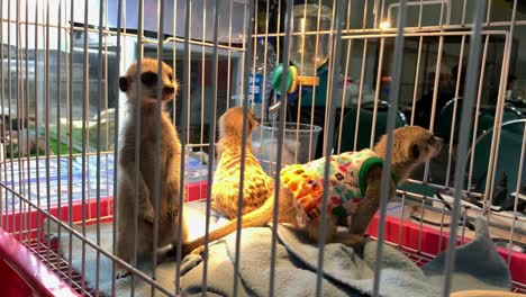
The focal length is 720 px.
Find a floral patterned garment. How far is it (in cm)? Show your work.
Position in the image: (338, 182)
Edge pixels: (290, 190), (381, 164)
Size in pixels = √((381 - 290)² + (190 - 164)²) = 95 px
True size ≈ 14.6 cm
Depth = focal length × true size / size in pixels = 720 × 14.6 / 95 = 110.7 cm
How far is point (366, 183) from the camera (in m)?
1.109
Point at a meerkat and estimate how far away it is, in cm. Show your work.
Position in the image: (341, 189)
Edge pixels: (186, 250), (442, 142)
Size in pixels = √((442 - 186)² + (250 - 142)²) = 278 px
True size ≈ 43.6 cm
Depth = focal length × true size / size in pixels = 720 × 43.6 / 278 = 112.9 cm
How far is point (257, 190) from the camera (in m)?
1.275
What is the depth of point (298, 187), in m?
1.104
